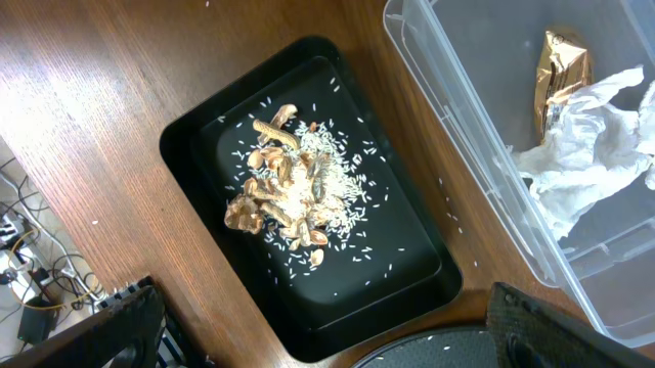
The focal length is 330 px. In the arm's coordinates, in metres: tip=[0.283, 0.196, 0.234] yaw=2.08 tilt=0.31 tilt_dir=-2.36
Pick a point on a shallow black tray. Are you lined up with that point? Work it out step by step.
Shallow black tray: pixel (329, 310)
Spot straight below the gripper: (347, 180)
Error right in the image ~ -0.018 m
Error up in the image ~ -0.145 m
Image right, in the arm's axes = (cos(yaw), sin(yaw)) = (cos(2.08), sin(2.08)) = (-0.487, 0.873)
Image up, in the arm's axes = (-sin(yaw), cos(yaw)) = (-0.873, -0.487)
Move = error right * image right + error up * image up = -0.018 * (-0.487, 0.873) + (-0.145) * (-0.873, -0.487) = (0.135, 0.055) m
New position = tip + move = (0.283, 0.196) + (0.135, 0.055) = (0.418, 0.251) m
Length of the move = sqrt(0.135**2 + 0.055**2) = 0.146 m
Lined up (within 0.02 m)? 0.146 >= 0.02, so no
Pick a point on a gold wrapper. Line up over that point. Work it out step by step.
Gold wrapper: pixel (565, 75)
Spot straight below the gripper: (347, 180)
Error right in the image ~ 0.179 m
Error up in the image ~ 0.096 m
Image right, in the arm's axes = (cos(yaw), sin(yaw)) = (cos(2.08), sin(2.08)) = (-0.487, 0.873)
Image up, in the arm's axes = (-sin(yaw), cos(yaw)) = (-0.873, -0.487)
Move = error right * image right + error up * image up = 0.179 * (-0.487, 0.873) + 0.096 * (-0.873, -0.487) = (-0.171, 0.110) m
New position = tip + move = (0.283, 0.196) + (-0.171, 0.110) = (0.112, 0.306) m
Length of the move = sqrt((-0.171)**2 + 0.110**2) = 0.203 m
Lined up before moving (within 0.02 m)? 0.203 >= 0.02, so no
